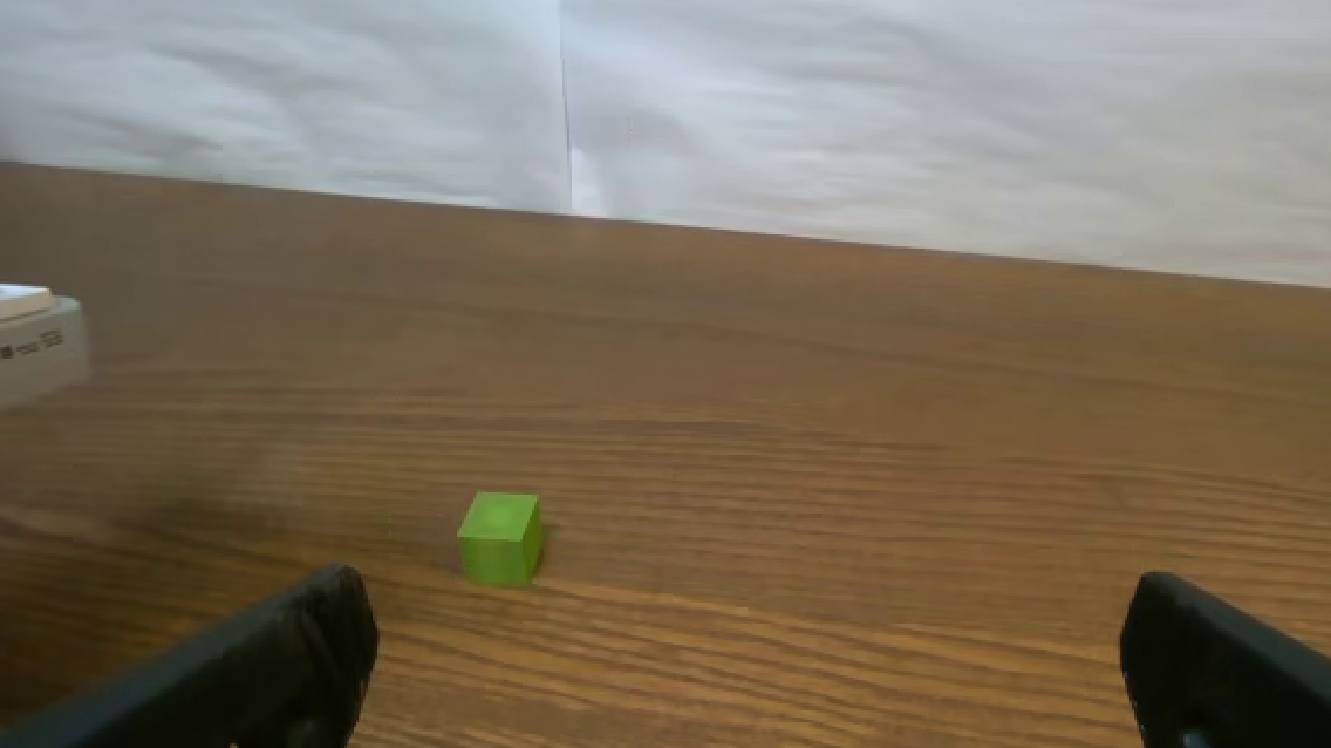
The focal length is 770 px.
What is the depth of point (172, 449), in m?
0.38
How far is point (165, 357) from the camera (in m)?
0.44
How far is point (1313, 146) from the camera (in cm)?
54.9
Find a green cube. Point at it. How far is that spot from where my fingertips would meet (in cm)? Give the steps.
Where the fingertips would meet: at (752, 604), depth ≈ 9.8 cm
Green cube: at (500, 535), depth ≈ 30.6 cm
Forward = object depth - fingertip depth = 30.6 - 9.8 = 20.8 cm
Right of the fingertips ≈ -10.0 cm
Down from the fingertips ≈ 3.5 cm
Distance = √(forward² + right² + down²) = √(20.8² + (-10.0)² + 3.5²) = 23.3 cm
